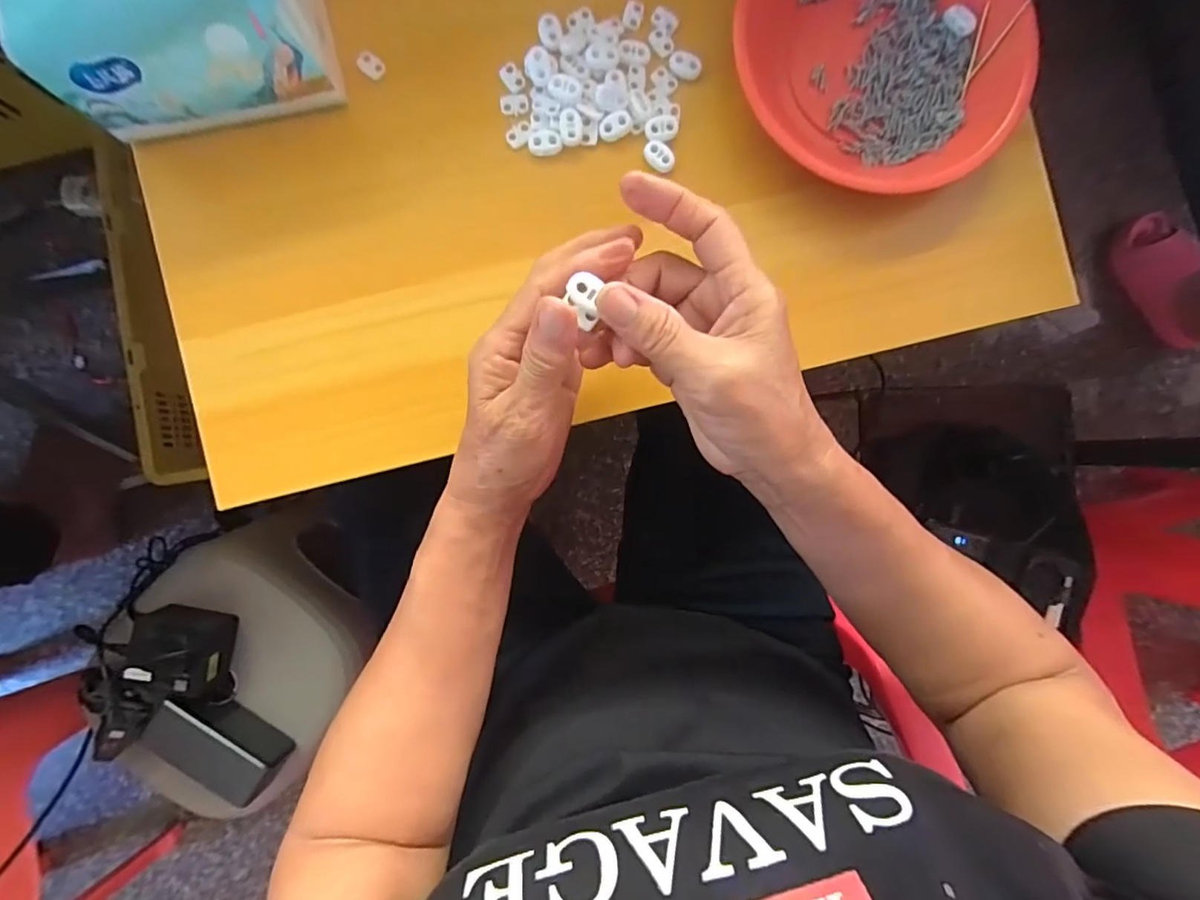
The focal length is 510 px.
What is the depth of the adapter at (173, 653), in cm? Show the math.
Opposite edges: (123, 651), (234, 651)
Actual span ~ 11.7 cm
Apparent span = 234 - 123 = 111 px
Depth = focal length * actual span / apparent span = 510 * 11.7 / 111 = 53.8 cm
